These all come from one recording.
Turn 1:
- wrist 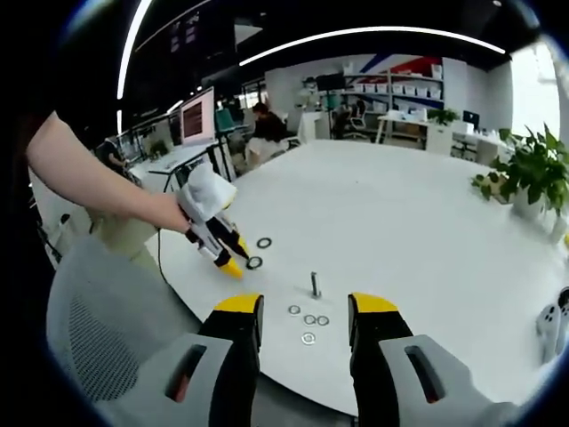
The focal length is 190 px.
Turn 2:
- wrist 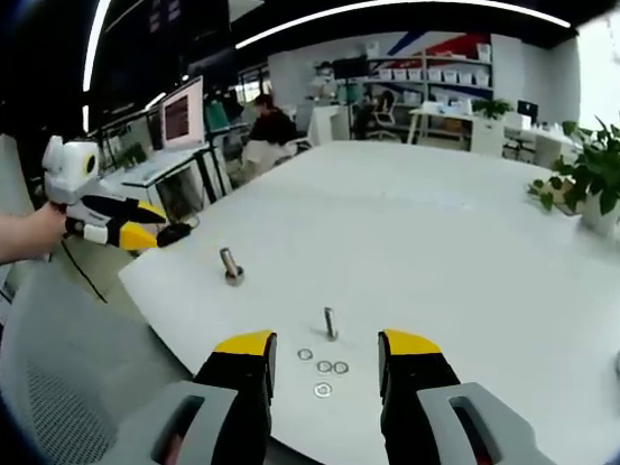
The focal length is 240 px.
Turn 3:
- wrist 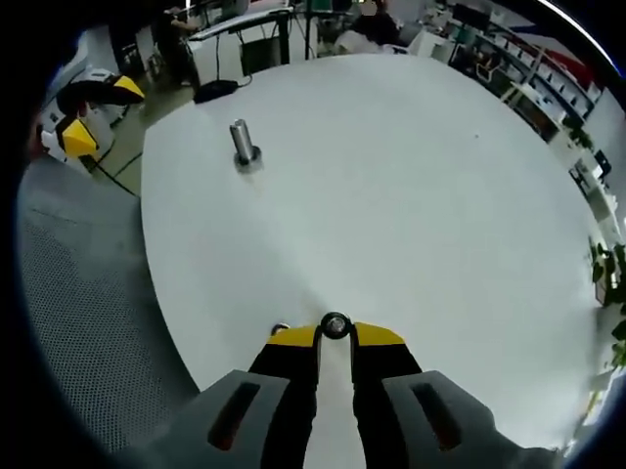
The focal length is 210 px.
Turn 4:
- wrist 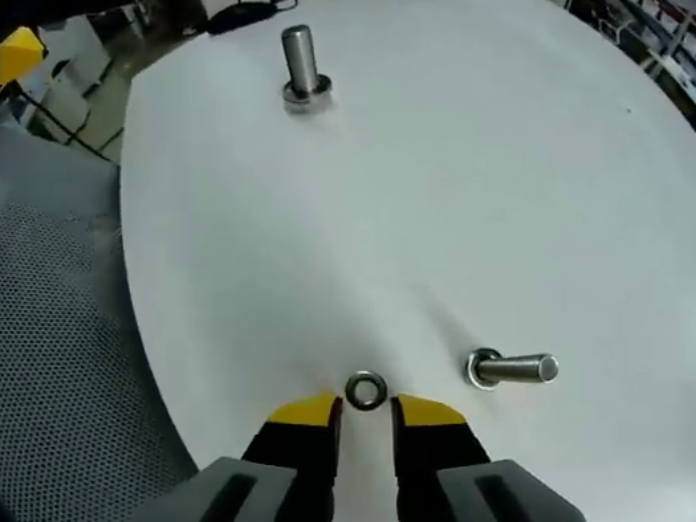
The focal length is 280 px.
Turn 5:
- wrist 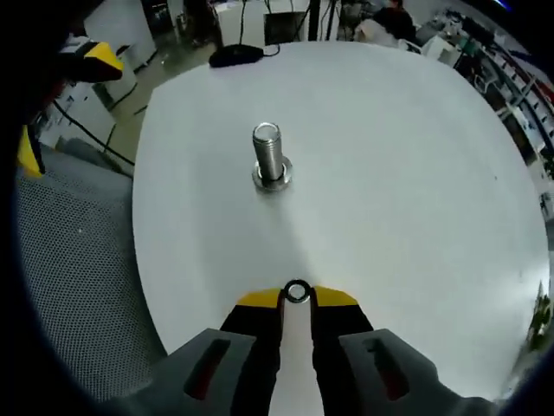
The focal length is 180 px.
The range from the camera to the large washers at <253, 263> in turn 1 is 37.2 centimeters.
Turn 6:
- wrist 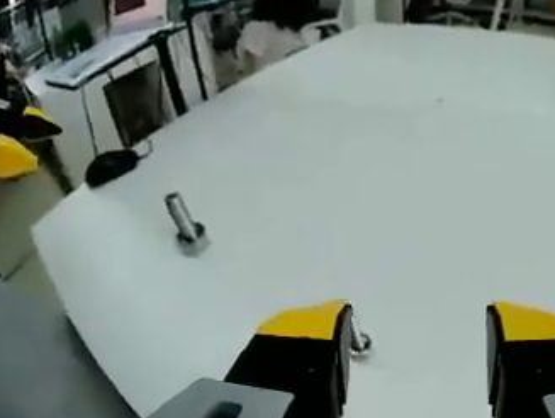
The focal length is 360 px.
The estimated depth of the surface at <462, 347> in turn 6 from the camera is 23.1 centimeters.
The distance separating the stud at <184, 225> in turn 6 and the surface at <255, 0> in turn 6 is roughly 244.3 centimeters.
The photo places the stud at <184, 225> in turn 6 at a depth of 37.8 centimeters.
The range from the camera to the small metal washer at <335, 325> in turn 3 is 12.3 centimeters.
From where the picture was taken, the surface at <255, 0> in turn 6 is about 231.5 centimeters away.
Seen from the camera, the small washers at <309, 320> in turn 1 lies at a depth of 25.5 centimeters.
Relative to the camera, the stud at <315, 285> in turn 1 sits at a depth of 27.2 centimeters.
